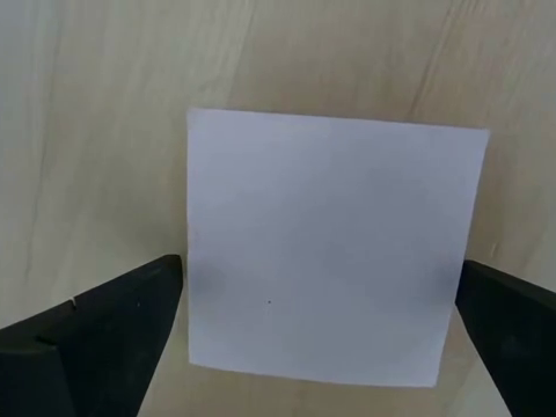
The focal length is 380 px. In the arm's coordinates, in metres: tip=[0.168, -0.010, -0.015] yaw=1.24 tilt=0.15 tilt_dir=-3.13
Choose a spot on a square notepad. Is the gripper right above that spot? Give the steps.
Square notepad: pixel (329, 242)
Going straight down, the gripper lands at: (319, 277)
Offset right in the picture ≈ 0.002 m
Offset up in the picture ≈ 0.011 m
Picture right, in the arm's axes = (cos(yaw), sin(yaw)) = (cos(1.24), sin(1.24)) = (0.325, 0.946)
Picture up, in the arm's axes = (-sin(yaw), cos(yaw)) = (-0.946, 0.325)
Move = offset right × picture right + offset up × picture up = 0.002 × (0.325, 0.946) + 0.011 × (-0.946, 0.325) = (-0.010, 0.005) m
New position = tip + move = (0.168, -0.010) + (-0.010, 0.005) = (0.158, -0.005) m
Length of the move = √((-0.010)² + 0.005²) = 0.011 m
Lined up (within 0.02 m)? 0.011 < 0.02, so yes
